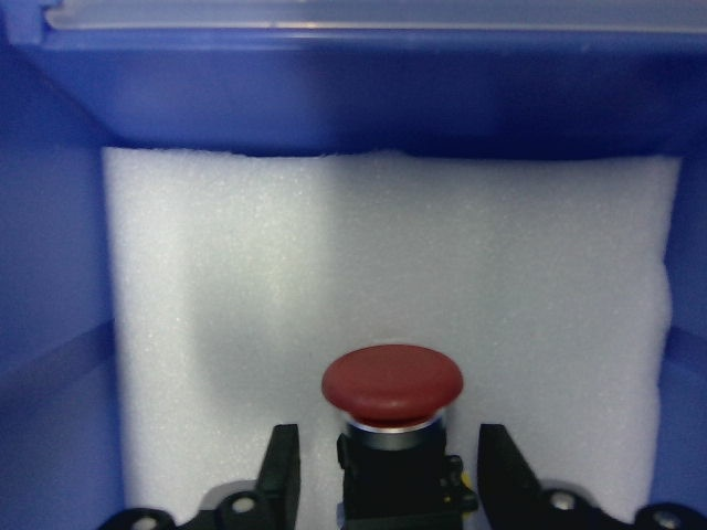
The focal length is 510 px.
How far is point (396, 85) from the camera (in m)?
0.13
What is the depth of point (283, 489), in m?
0.12
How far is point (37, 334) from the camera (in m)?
0.12
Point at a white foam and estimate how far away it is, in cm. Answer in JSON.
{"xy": [263, 267], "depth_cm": 15.6}
